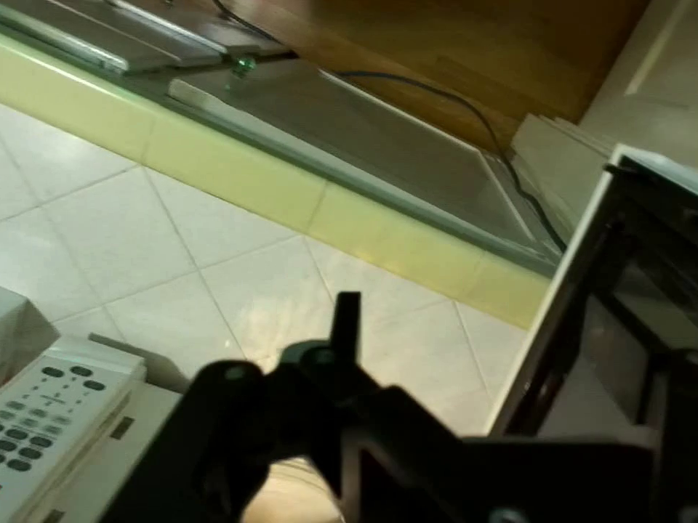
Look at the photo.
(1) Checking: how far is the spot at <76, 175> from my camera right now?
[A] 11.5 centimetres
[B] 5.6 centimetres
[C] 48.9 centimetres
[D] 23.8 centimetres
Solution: C
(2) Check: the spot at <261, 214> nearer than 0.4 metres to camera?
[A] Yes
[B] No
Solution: B
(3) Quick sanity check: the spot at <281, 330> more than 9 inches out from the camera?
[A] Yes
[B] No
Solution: A
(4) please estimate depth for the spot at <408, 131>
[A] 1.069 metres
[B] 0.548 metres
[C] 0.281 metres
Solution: A
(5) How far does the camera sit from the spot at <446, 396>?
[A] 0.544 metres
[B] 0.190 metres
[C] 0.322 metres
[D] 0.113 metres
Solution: A
